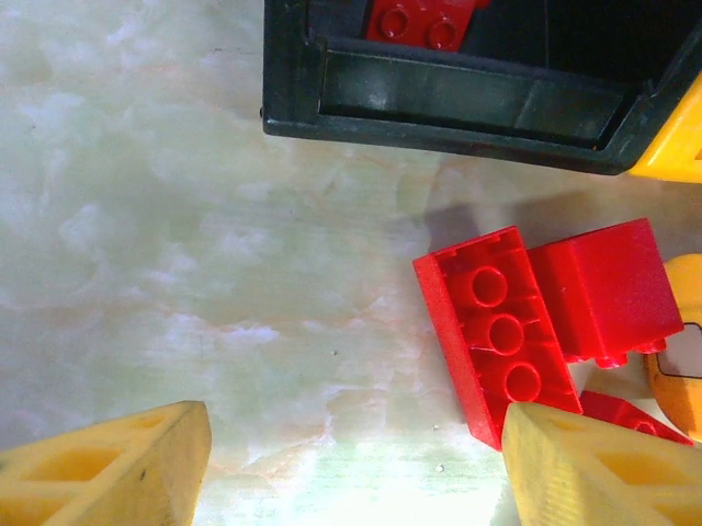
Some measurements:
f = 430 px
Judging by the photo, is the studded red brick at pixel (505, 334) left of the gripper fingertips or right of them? Right.
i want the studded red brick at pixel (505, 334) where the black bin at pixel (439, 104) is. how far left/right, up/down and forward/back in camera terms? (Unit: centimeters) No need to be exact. 2 cm to the left / 7 cm up / 1 cm back.
